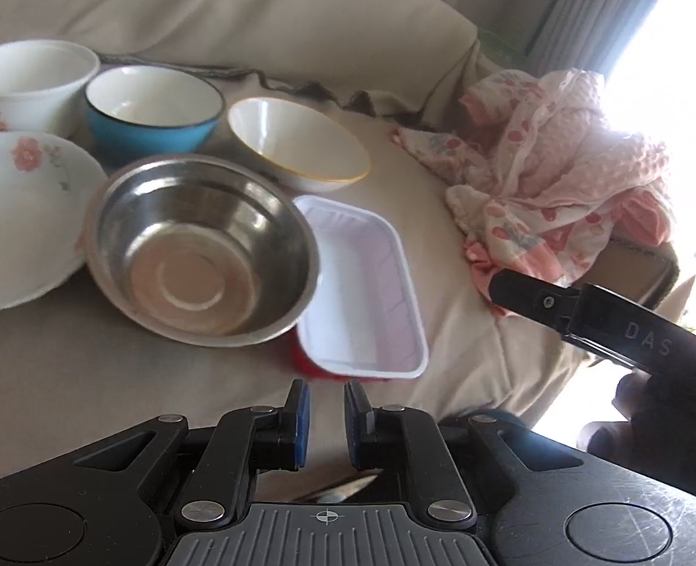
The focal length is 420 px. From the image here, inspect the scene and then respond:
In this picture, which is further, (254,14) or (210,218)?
(254,14)

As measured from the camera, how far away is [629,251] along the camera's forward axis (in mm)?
524

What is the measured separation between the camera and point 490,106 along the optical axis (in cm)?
66.0

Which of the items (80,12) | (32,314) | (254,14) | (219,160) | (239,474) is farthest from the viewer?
(254,14)

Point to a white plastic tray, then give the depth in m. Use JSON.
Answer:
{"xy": [360, 284], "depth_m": 0.399}

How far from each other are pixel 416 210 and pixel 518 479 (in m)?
0.500

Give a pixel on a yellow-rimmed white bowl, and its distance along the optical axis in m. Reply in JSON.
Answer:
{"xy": [299, 144], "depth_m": 0.450}

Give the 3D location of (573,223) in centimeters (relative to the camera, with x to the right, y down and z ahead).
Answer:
(34.3, -9.0, 56.5)

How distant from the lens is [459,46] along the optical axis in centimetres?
75.8

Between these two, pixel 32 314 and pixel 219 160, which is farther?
pixel 219 160

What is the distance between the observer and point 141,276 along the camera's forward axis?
28.7cm

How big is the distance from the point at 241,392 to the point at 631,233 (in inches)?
22.21

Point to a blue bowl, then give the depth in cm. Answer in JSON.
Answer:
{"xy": [153, 113], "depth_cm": 37.3}

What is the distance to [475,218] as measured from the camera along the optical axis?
56.4 centimetres

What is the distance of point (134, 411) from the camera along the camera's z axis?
23.3 cm

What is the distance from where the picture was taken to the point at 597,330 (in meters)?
0.137

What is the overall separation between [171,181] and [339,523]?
30.1 centimetres

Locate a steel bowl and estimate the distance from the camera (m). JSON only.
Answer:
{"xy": [201, 250], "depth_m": 0.331}

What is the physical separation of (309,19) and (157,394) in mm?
637

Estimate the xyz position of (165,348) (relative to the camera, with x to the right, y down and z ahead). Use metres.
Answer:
(-0.127, 0.046, 0.269)

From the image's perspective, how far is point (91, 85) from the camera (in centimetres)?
30.2
